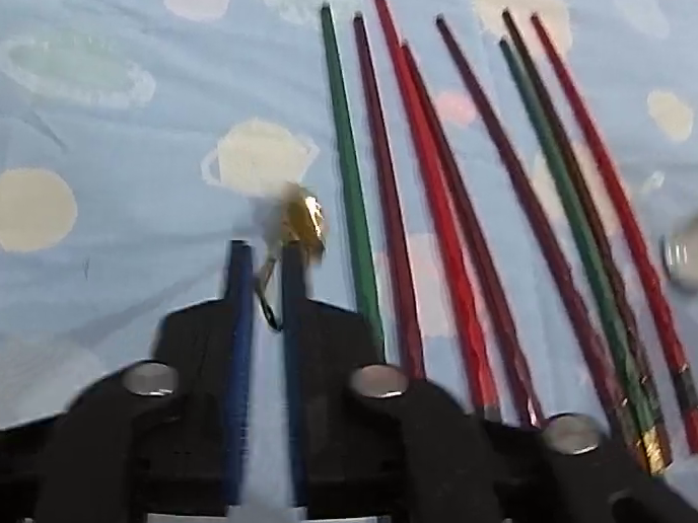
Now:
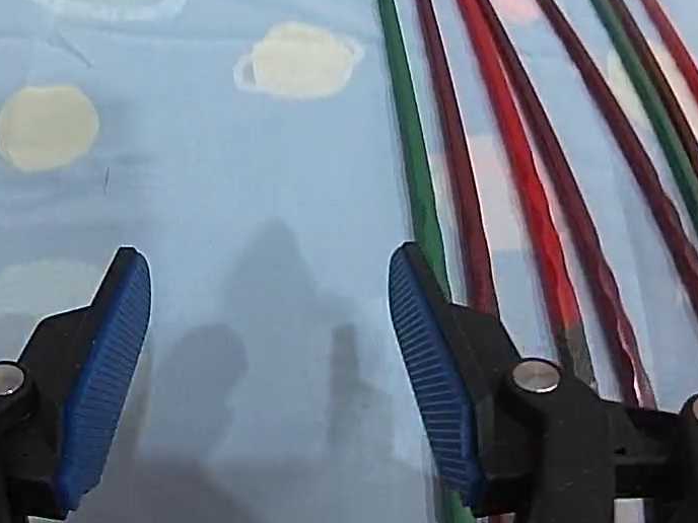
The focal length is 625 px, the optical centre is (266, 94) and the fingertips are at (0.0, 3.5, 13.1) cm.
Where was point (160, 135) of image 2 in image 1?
[134, 225]
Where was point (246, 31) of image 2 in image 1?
[211, 125]
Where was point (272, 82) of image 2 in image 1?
[236, 178]
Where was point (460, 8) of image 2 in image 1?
[405, 110]
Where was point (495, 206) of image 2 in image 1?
[428, 298]
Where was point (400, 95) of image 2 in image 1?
[349, 194]
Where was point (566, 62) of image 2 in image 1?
[497, 165]
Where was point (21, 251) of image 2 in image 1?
[12, 330]
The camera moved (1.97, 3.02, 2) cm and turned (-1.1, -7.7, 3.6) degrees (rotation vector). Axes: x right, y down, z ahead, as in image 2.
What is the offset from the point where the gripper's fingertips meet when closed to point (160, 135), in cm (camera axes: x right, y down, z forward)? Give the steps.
In image 1: (134, 225)
Lens distortion: small
Corrected for the turn = (134, 225) rotated by (1.1, 7.7, -3.6) degrees = (228, 216)
Parallax in y = 216 − 135 = 81 px
Pixels from centre = 216 − 94 = 122 px
Depth = (focal length × move down − pixels from centre × move ahead) ÷ parallax = (625 × 3.02 − 122 × 2) ÷ 81 = (1887.5 − 244) ÷ 81 = 1643.5 ÷ 81 = 20.3 cm
Right of the camera = (x − centre x) × depth ÷ focal length = (160 − 266) × 20.3 ÷ 625 = -3.4 cm
Down from the camera = (y − centre y) × depth ÷ focal length = (135 − 94) × 20.3 ÷ 625 = 1.3 cm
Offset = (right, down, depth) − fingertips = (-3.4, 1.3, 20.3) − (0.0, 3.5, 13.1) = (-3.4, -2.2, 7.2) cm
Between the fingers? no
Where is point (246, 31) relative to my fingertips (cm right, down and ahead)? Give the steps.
In image 1: (211, 125)
Lens distortion: small
Corrected for the turn = (211, 125) rotated by (1.1, 7.7, -3.6) degrees = (297, 114)
Parallax in y = 114 − 31 = 83 px
Pixels from centre = 114 − 94 = 20 px
Depth = (focal length × move down − pixels from centre × move ahead) ÷ parallax = (625 × 3.02 − 20 × 2) ÷ 83 = (1887.5 − 40) ÷ 83 = 1847.5 ÷ 83 = 22.3 cm
Right of the camera = (x − centre x) × depth ÷ focal length = (246 − 266) × 22.3 ÷ 625 = -0.7 cm
Down from the camera = (y − centre y) × depth ÷ focal length = (31 − 94) × 22.3 ÷ 625 = -2.2 cm
Offset = (right, down, depth) − fingertips = (-0.7, -2.2, 22.3) − (0.0, 3.5, 13.1) = (-0.7, -5.7, 9.2) cm
Between the fingers? no
